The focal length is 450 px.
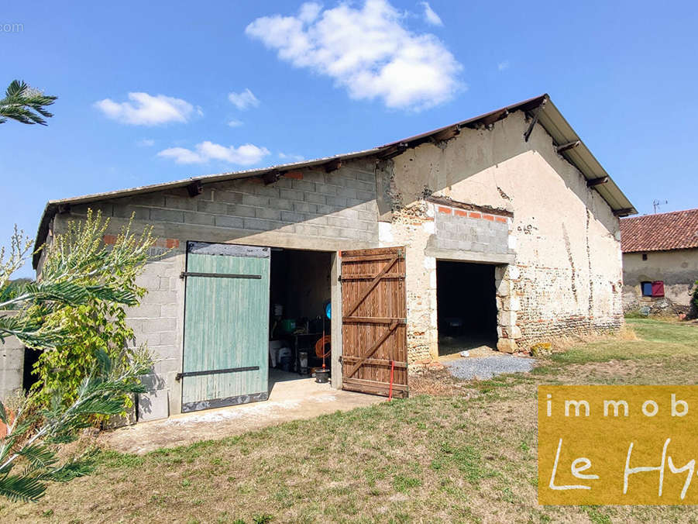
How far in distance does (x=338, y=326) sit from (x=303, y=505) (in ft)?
14.6

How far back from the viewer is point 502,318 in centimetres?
1100

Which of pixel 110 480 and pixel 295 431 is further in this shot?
pixel 295 431

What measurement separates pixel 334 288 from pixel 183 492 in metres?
4.53

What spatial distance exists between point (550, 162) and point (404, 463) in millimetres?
10746

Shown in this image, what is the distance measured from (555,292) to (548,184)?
298cm

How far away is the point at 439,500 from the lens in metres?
3.49

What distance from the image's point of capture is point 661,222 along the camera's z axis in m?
23.2

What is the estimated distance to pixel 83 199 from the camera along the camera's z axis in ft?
16.8

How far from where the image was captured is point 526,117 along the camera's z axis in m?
11.7

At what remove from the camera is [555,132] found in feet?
40.8

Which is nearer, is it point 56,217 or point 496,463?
point 496,463

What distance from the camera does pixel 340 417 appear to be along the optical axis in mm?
5755

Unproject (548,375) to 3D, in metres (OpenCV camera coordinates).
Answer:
(3.78, 2.14, 8.38)

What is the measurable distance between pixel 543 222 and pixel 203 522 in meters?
11.1

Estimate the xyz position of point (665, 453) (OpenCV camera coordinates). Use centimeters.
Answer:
(315, 190, 441)

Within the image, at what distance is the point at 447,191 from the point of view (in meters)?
9.62

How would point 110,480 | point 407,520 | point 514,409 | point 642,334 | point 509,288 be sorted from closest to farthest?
point 407,520 < point 110,480 < point 514,409 < point 509,288 < point 642,334

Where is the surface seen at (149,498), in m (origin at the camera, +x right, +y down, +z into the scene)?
(-1.60, 1.89, 3.58)

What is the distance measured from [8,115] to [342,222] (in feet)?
20.9

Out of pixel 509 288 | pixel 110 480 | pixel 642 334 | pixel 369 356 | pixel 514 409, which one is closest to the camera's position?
pixel 110 480

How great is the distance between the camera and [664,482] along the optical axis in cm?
385
